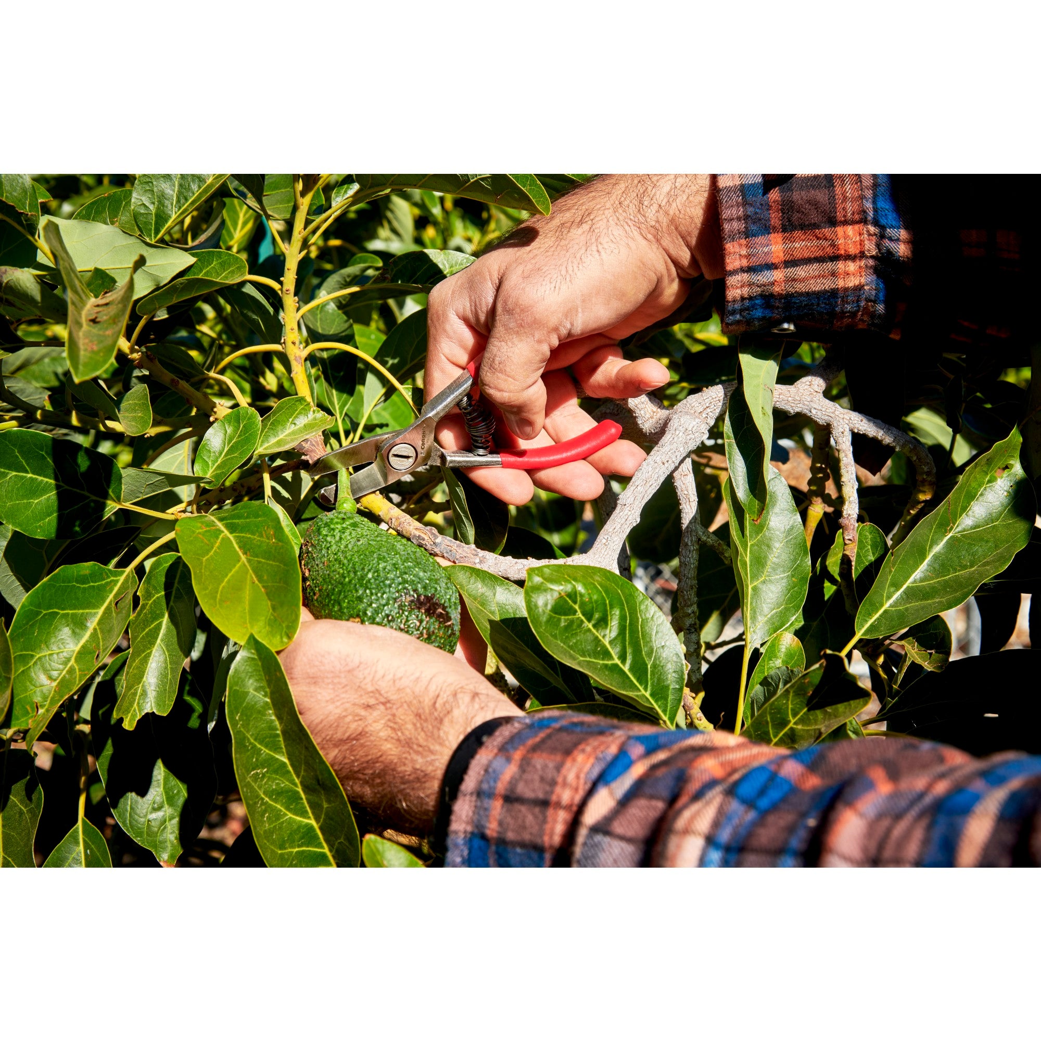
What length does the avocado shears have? Approximately 0.18 m.
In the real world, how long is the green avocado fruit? Approximately 0.09 m.
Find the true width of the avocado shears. Approximately 0.05 m.
